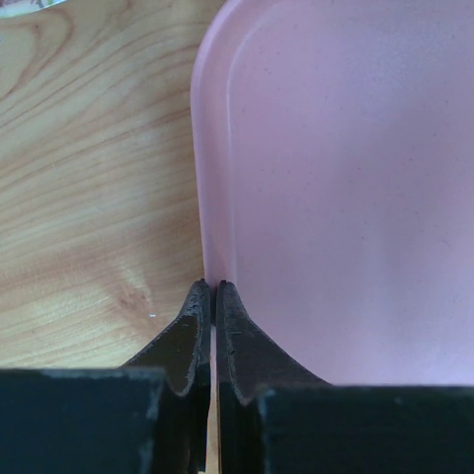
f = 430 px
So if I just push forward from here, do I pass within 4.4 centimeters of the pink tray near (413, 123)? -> no
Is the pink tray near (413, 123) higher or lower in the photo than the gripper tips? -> higher
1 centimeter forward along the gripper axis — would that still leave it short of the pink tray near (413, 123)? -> yes
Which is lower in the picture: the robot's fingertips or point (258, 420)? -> point (258, 420)
